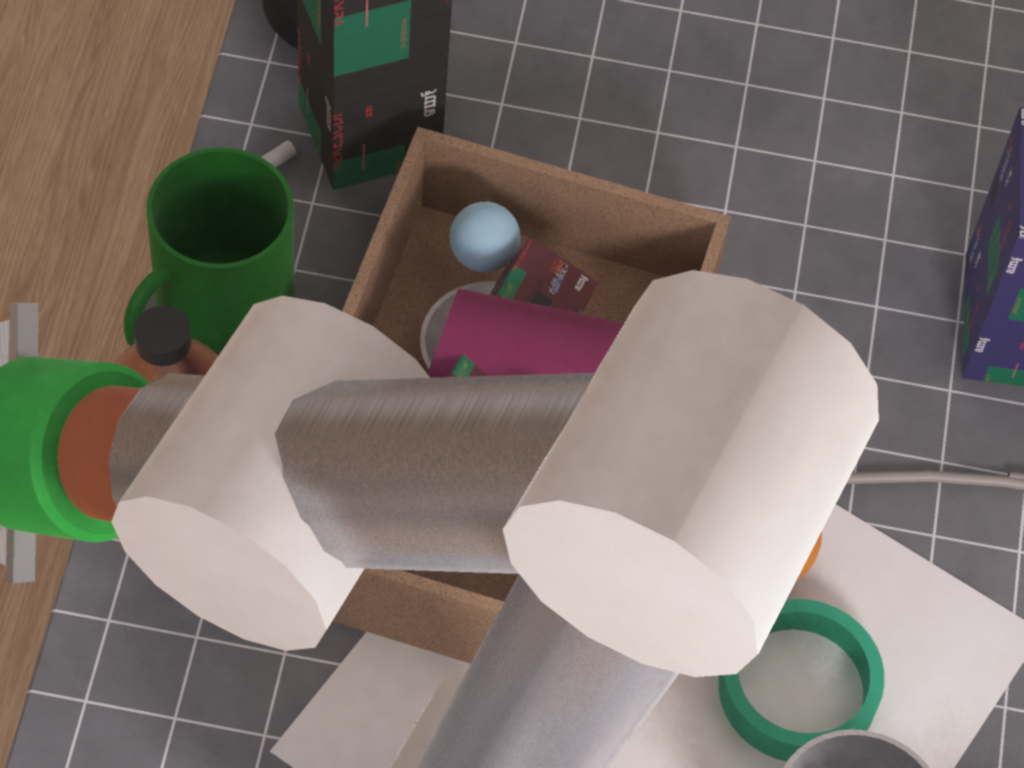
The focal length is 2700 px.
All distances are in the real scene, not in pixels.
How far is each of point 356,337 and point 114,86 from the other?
1583mm

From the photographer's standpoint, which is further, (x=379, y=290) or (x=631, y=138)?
(x=631, y=138)

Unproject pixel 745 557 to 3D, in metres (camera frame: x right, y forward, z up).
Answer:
(0.083, 0.958, -0.062)

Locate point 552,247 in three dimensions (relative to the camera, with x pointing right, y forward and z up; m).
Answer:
(0.026, 1.705, 0.086)

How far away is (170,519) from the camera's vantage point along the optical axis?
3.662 ft

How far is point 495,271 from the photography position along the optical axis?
5.555 ft

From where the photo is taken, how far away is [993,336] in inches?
64.30

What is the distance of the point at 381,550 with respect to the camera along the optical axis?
109.0 centimetres

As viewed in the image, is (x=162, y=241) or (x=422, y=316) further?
(x=422, y=316)

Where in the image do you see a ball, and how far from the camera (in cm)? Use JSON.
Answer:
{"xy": [484, 237], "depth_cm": 161.9}

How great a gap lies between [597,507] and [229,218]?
29.47 inches

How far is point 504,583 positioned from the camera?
158.1 centimetres

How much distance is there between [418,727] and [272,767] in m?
0.15

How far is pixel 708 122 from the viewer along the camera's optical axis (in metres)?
1.77

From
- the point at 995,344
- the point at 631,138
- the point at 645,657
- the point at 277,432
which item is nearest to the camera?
the point at 645,657

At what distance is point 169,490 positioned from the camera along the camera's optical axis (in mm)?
1107

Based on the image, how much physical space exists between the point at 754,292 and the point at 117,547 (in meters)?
0.68

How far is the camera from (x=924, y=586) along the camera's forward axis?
5.251ft
